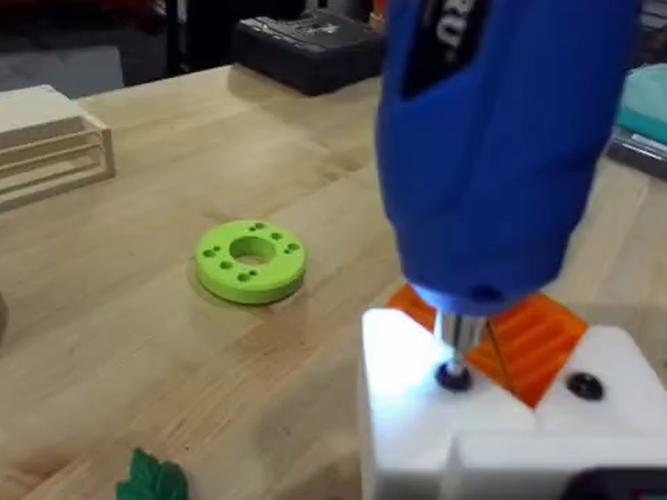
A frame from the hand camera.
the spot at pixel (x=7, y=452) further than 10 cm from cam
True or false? true
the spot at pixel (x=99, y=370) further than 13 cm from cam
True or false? true
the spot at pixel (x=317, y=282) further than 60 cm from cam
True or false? false
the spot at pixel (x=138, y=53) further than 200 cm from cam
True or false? true
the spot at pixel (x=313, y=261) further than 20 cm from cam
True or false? true
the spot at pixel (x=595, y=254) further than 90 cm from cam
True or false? false
